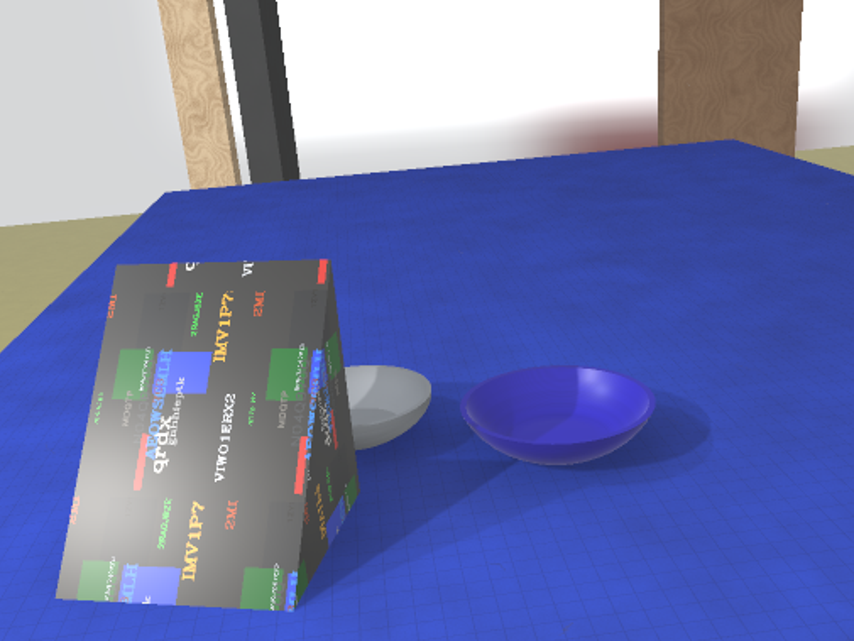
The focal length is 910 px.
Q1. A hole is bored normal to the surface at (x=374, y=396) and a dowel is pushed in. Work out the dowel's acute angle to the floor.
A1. 51 deg

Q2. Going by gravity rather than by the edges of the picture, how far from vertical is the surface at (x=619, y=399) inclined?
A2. 40 deg

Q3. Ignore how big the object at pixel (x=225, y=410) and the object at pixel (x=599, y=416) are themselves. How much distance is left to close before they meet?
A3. 2.1 in

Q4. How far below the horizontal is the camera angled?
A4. 18 deg

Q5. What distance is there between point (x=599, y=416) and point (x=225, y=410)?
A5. 7.6 in

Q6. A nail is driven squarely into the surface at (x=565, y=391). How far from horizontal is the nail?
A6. 42 deg

